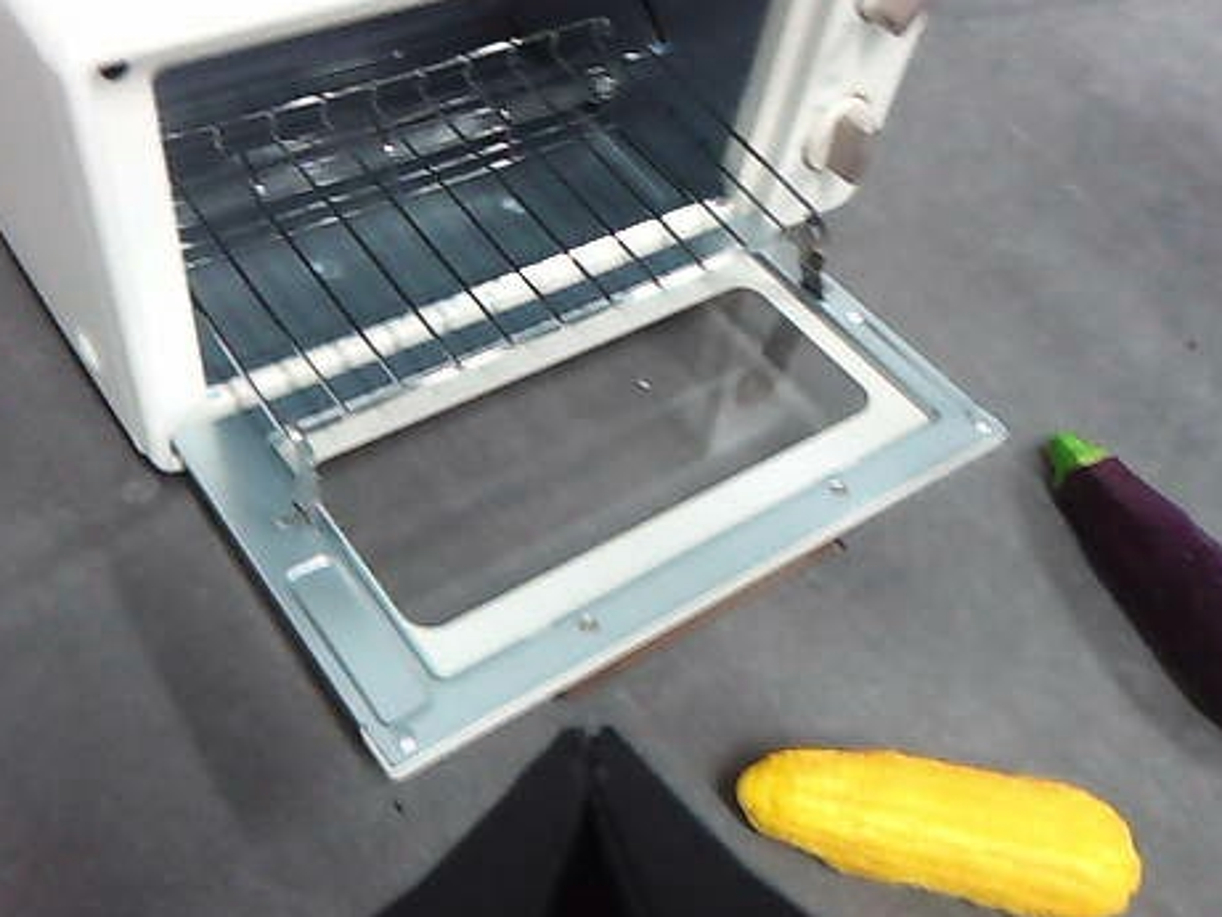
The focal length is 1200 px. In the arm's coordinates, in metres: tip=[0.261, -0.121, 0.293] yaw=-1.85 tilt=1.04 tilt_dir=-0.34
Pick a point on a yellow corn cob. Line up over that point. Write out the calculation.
Yellow corn cob: pixel (1019, 844)
Spot straight below the gripper: below the picture
Error right in the picture ≈ 0.166 m
Error up in the picture ≈ 0.114 m
Picture right, in the arm's axes = (cos(yaw), sin(yaw)) = (cos(-1.85), sin(-1.85)) = (-0.276, -0.961)
Picture up, in the arm's axes = (-sin(yaw), cos(yaw)) = (0.961, -0.276)
Move = error right × picture right + error up × picture up = 0.166 × (-0.276, -0.961) + 0.114 × (0.961, -0.276) = (0.064, -0.191) m
Goal = tip + move = (0.261, -0.121) + (0.064, -0.191) = (0.325, -0.312) m
Distance to move = √(0.064² + (-0.191)²) = 0.201 m
Lined up before moving (within 0.02 m)? 0.201 ≥ 0.02, so no
